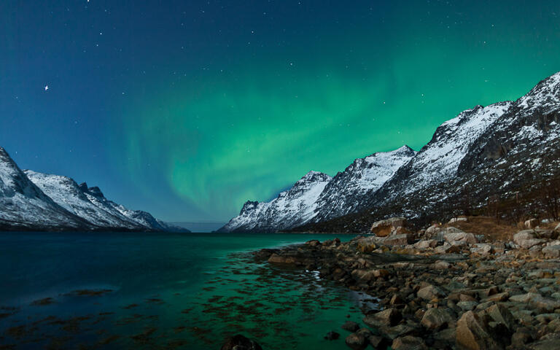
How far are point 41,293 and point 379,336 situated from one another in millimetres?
24766

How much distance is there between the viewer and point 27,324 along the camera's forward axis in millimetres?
14594

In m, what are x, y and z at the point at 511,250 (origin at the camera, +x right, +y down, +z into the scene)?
(24.31, 7.93, 31.12)

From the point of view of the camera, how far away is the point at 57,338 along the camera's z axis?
12633mm

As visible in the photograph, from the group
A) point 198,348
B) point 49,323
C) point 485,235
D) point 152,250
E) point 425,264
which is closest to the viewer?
point 198,348

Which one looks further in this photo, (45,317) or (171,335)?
(45,317)

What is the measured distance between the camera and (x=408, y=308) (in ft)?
50.9

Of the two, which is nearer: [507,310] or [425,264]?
[507,310]

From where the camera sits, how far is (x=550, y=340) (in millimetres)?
9727

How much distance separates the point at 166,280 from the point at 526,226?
54.4 metres

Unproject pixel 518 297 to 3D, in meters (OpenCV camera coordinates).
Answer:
(11.47, 5.90, 14.24)

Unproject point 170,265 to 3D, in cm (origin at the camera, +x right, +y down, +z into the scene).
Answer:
(-1513, 1252, 4088)

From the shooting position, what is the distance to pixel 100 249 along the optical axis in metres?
73.4

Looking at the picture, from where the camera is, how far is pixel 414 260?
110 ft

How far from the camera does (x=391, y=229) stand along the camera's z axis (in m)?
63.5

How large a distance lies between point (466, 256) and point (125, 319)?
33.1m

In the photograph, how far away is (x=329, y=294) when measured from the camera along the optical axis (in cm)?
2123

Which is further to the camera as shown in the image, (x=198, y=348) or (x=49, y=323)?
(x=49, y=323)

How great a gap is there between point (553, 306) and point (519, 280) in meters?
7.08

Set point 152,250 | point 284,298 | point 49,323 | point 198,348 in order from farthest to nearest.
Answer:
1. point 152,250
2. point 284,298
3. point 49,323
4. point 198,348

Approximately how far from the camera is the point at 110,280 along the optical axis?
28.8 m

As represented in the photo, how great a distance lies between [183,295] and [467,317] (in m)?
17.9

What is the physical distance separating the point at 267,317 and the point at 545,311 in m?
12.5
